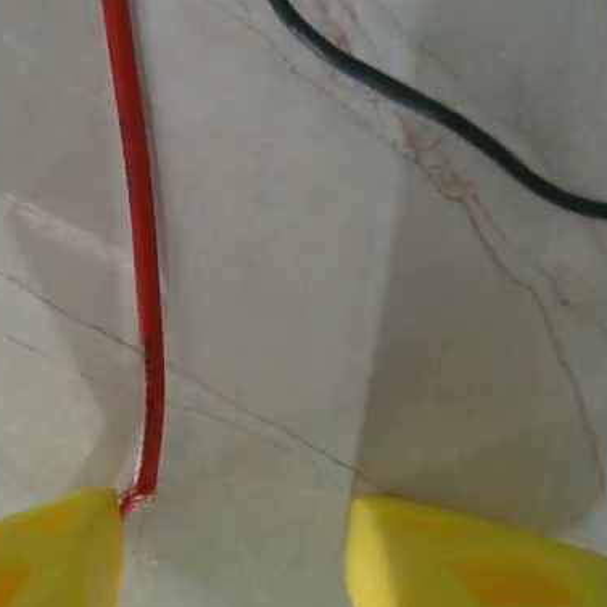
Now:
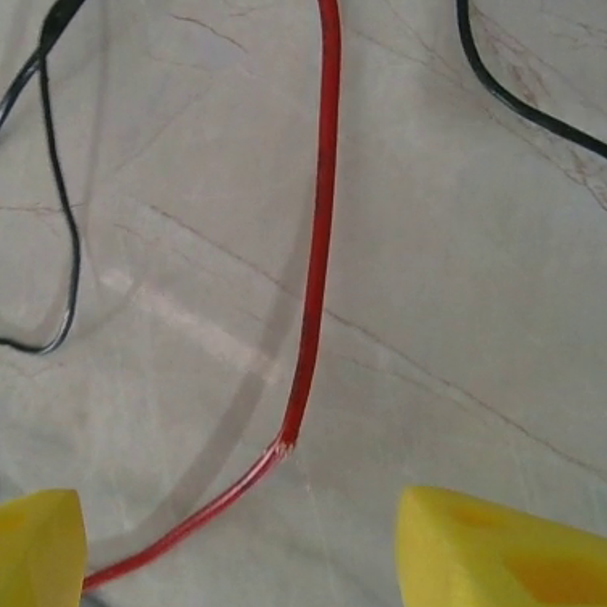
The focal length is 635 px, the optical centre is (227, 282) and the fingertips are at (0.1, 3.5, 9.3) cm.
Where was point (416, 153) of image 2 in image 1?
[201, 124]
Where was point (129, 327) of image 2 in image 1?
out of view
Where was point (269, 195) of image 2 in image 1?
[19, 185]
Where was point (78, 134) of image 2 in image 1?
out of view
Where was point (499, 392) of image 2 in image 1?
[327, 429]
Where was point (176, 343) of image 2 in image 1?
out of view
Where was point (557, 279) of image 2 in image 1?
[388, 291]
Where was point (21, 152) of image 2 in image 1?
out of view
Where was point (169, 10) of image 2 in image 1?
out of view
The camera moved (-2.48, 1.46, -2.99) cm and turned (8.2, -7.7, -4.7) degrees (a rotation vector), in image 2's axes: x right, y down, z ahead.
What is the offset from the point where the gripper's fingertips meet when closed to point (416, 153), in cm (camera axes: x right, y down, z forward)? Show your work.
Match in image 1: (201, 124)
Lens distortion: small
Corrected for the turn = (201, 124) rotated by (-8.2, 7.7, 4.7) degrees = (295, 219)
Parallax in x = 295 − 416 = -121 px
Pixels from centre = 295 − 227 = 68 px
Depth = (focal length × move right − pixels from centre × move ahead) ÷ parallax = (635 × (-2.48) − 68 × (-2.99)) ÷ (-121) = (-1574.8 − (-203.32)) ÷ (-121) = -1371.48 ÷ (-121) = 11.3 cm
Right of the camera = (x − centre x) × depth ÷ focal length = (416 − 227) × 11.3 ÷ 635 = 3.4 cm
Down from the camera = (y − centre y) × depth ÷ focal length = (153 − 282) × 11.3 ÷ 635 = -2.3 cm
From the fingertips = (right, down, depth) − fingertips = (3.4, -2.3, 11.3) − (0.1, 3.5, 9.3) = (3.3, -5.8, 2.0) cm
Between the fingers? no
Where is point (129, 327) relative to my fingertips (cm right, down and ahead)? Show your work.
Match in image 1: out of view, so can't triangulate
Estimated depth ≈ 14.2 cm
Right of the camera = (x − centre x) × depth ÷ focal length = (129 − 227) × 14.2 ÷ 635 = -2.2 cm
Down from the camera = (y − centre y) × depth ÷ focal length = (327 − 282) × 14.2 ÷ 635 = 1.0 cm
From the fingertips = (right, down, depth) − fingertips = (-2.2, 1.0, 14.2) − (0.1, 3.5, 9.3) = (-2.3, -2.5, 4.9) cm
Between the fingers? no
